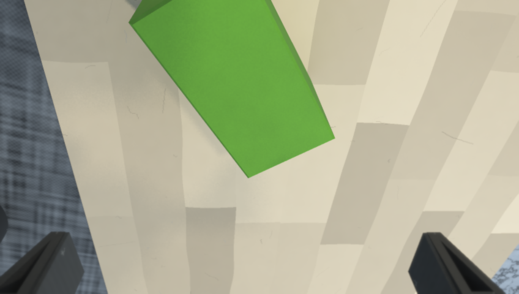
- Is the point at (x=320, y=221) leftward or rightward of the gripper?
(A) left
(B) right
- B
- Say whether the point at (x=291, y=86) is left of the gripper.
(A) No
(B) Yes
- A
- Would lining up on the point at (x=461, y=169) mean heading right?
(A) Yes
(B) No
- A
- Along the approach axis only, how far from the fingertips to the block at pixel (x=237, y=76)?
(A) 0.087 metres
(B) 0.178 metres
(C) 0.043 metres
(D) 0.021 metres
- A
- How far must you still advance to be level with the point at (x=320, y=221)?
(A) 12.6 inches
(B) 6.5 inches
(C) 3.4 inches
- B
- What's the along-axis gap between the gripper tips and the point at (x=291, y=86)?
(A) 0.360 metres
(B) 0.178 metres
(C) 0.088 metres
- C
